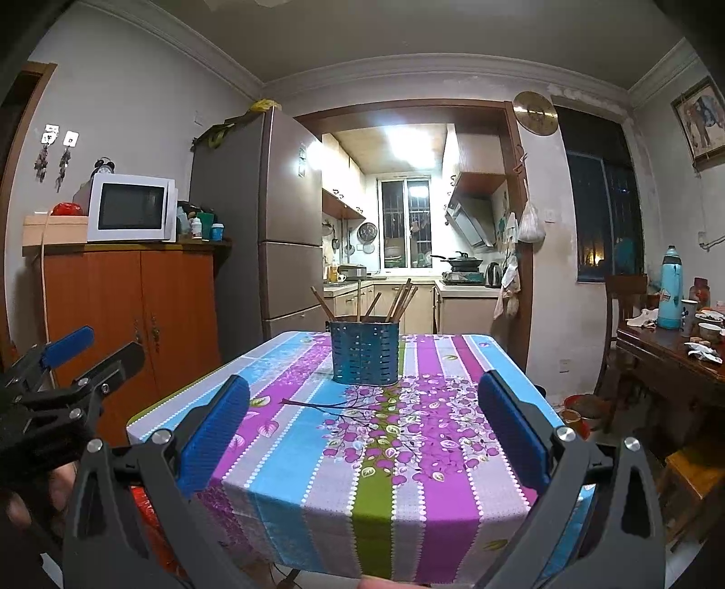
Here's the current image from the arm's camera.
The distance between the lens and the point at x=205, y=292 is 1.1 m.
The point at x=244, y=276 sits 1.2 m from the camera.
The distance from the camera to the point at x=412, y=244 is 3.9 m.
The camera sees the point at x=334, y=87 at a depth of 1.6 m.
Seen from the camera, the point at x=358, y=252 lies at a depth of 3.9 m.
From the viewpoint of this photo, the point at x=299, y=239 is 1.4 m away.
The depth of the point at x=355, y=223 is 3.9 m.
